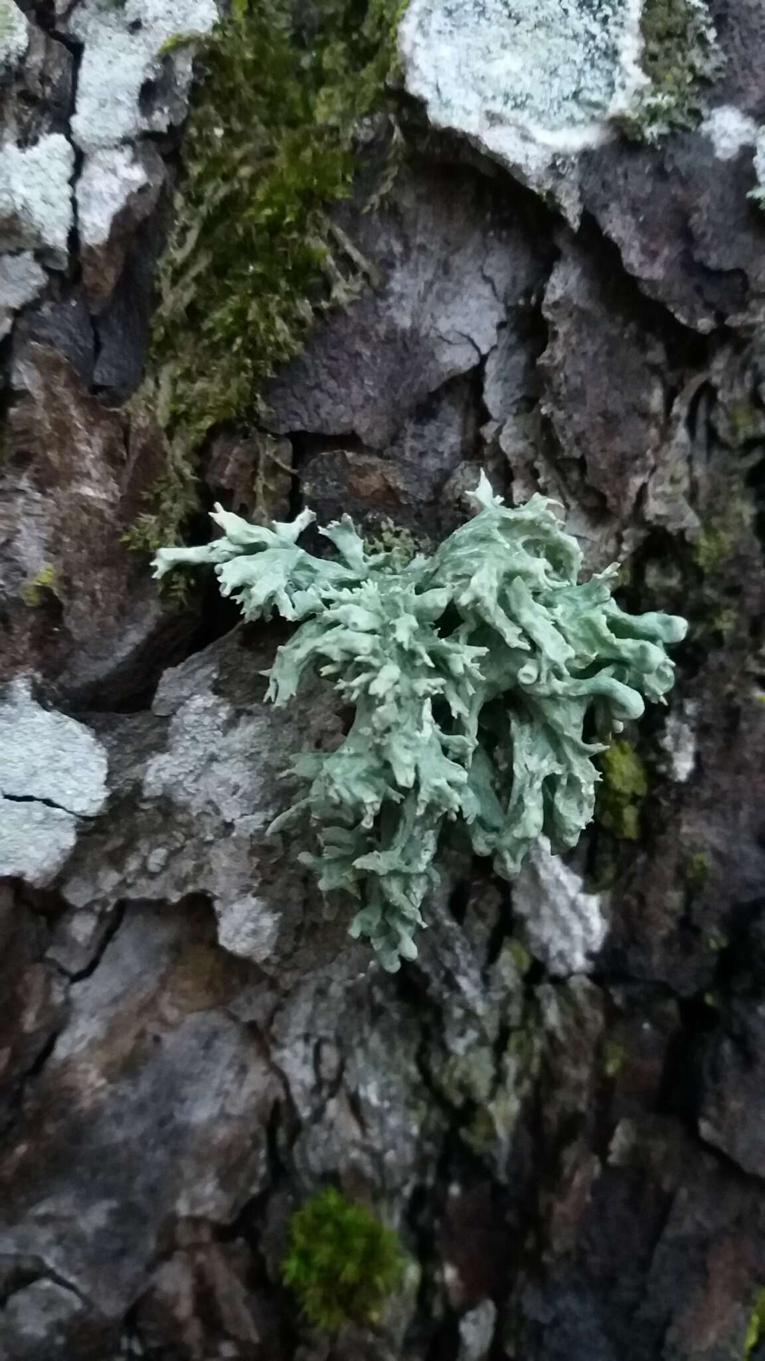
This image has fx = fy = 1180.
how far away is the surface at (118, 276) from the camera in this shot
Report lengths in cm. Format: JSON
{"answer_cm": 10.0}
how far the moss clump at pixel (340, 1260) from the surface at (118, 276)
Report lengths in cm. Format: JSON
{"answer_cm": 9.3}
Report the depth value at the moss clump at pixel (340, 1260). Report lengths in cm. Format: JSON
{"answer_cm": 11.4}
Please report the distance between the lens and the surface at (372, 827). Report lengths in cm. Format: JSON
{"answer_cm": 9.6}
